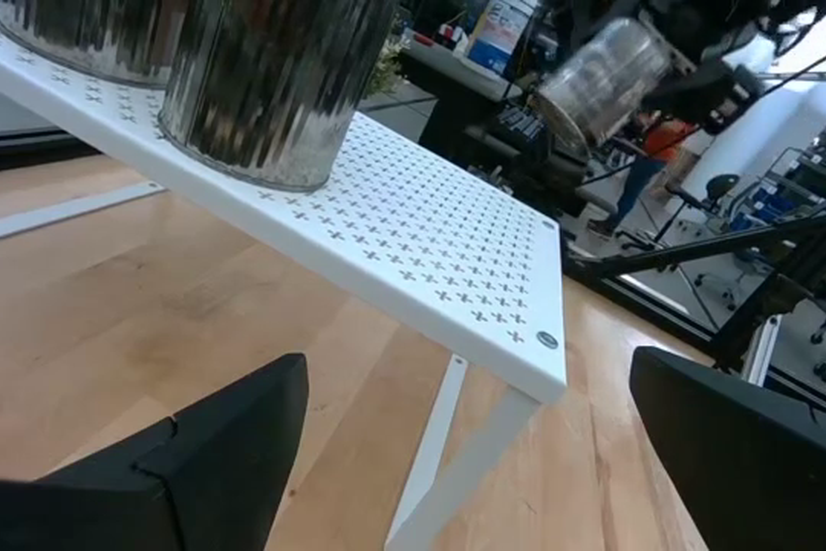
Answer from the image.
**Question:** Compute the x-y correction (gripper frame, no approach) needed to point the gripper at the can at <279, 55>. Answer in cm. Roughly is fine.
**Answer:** 6 to the left, then 7 up

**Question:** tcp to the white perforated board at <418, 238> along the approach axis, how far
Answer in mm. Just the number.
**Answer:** 127

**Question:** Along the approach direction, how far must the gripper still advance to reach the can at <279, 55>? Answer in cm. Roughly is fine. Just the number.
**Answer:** 10

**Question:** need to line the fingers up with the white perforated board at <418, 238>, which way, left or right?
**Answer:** left

